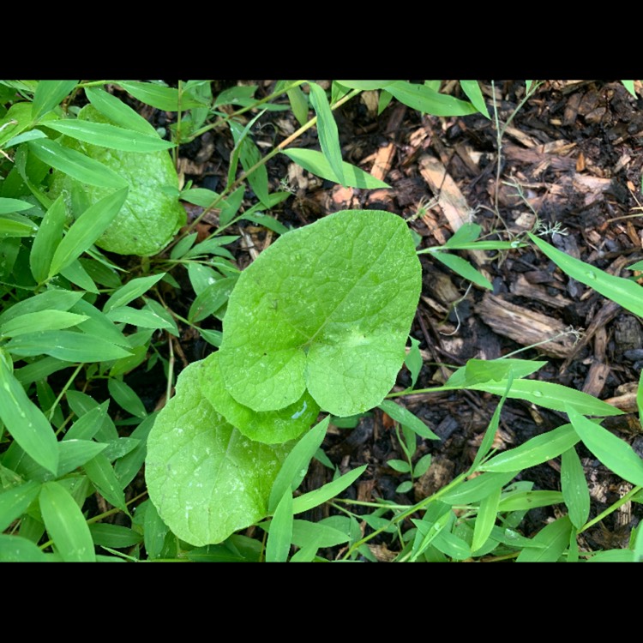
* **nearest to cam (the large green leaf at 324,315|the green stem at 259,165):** the large green leaf
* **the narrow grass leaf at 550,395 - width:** 0.4 in
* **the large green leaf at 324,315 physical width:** 3.3 in
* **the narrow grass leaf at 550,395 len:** 2.9 in
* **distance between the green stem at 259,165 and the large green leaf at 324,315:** 4.5 in
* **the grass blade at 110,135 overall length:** 2.3 in
